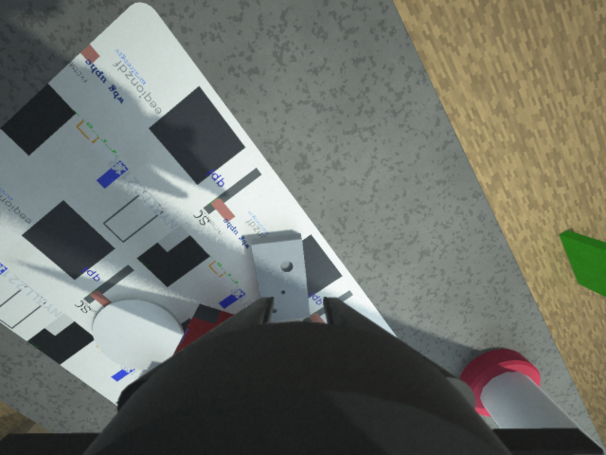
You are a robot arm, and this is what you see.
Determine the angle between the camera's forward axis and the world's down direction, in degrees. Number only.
19
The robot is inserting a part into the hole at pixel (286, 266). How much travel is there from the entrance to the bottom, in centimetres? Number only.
0.5
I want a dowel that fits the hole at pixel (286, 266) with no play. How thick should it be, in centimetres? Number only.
1.2
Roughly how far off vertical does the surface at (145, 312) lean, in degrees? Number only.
90
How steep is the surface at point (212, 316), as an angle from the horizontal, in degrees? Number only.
90
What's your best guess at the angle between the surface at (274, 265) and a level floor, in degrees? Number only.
0
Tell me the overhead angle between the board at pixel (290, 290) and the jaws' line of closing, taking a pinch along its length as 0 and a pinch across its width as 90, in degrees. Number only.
84
